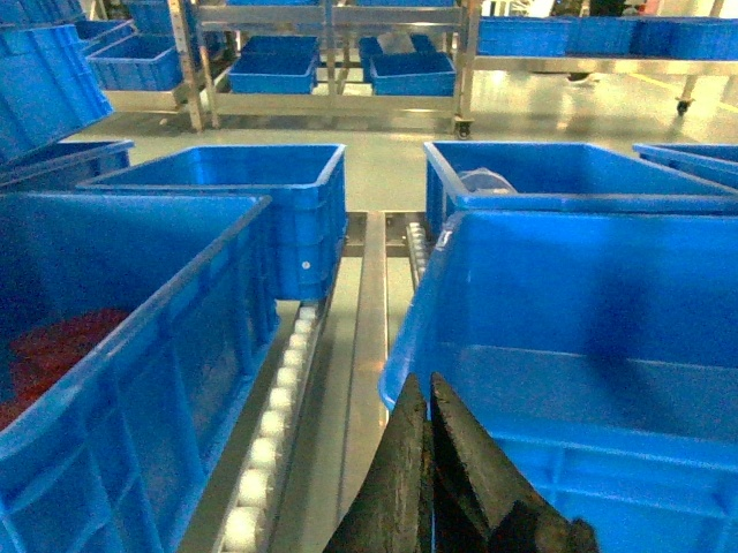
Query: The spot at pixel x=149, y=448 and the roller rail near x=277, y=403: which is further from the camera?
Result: roller rail near x=277, y=403
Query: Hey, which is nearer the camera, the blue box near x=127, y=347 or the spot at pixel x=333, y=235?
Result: blue box near x=127, y=347
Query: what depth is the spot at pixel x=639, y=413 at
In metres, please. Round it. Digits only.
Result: 0.45
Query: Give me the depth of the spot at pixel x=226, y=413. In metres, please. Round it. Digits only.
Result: 0.42
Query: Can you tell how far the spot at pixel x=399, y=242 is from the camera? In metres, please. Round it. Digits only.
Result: 1.02
